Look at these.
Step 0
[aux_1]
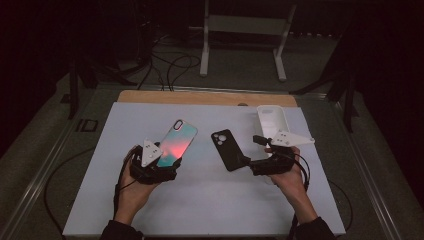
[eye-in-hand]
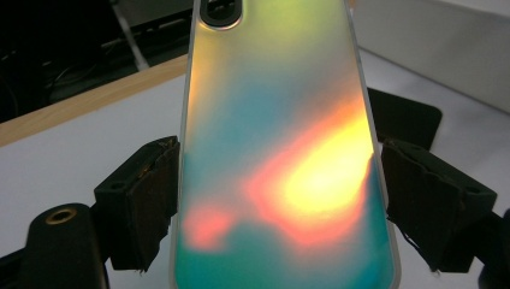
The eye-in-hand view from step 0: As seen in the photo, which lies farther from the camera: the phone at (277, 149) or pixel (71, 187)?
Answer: Pixel (71, 187).
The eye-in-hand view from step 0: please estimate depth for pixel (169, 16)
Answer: 64.3 inches.
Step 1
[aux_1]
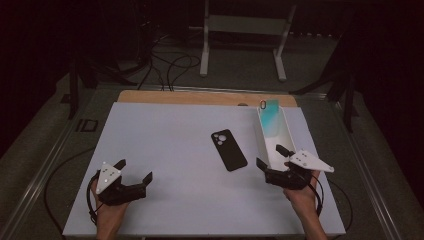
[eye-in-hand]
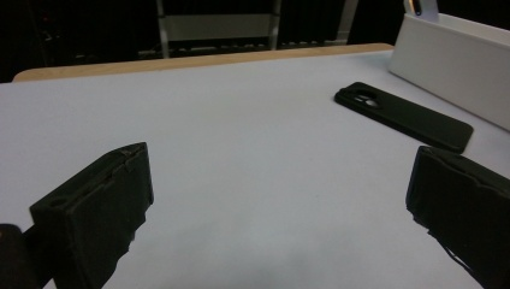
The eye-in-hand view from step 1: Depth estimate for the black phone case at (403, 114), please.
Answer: 13.1 inches.
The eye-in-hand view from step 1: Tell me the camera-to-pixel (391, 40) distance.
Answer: 50.9 inches.
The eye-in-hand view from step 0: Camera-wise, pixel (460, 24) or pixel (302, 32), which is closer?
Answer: Pixel (302, 32).
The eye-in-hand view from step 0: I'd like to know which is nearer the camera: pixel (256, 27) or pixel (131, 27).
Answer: Pixel (256, 27).
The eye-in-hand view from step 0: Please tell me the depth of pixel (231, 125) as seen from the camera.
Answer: 3.6 inches.
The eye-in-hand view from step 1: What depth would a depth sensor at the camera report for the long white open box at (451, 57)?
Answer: 14.6 inches.
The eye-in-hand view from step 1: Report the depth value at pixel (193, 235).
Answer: 7.3 inches.
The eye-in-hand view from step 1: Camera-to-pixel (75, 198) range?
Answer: 2.3 inches.
